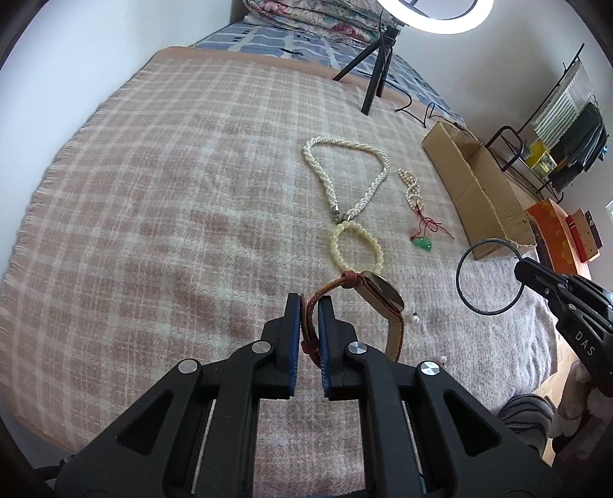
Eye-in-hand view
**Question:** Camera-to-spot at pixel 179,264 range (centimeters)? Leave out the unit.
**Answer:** 17.5

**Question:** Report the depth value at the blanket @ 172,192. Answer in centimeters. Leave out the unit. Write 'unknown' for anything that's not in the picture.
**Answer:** 20.3

